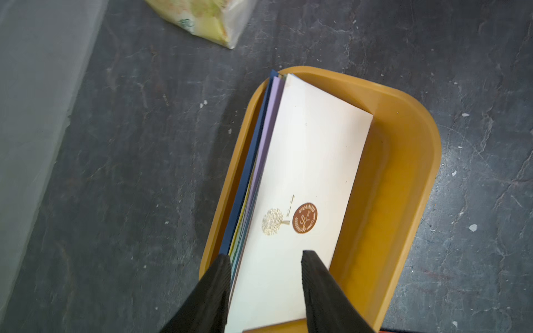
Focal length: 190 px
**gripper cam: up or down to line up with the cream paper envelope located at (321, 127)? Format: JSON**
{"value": "up"}

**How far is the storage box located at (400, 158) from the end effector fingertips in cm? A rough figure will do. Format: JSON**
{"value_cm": 16}

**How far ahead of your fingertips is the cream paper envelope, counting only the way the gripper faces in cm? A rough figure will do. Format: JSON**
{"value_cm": 10}

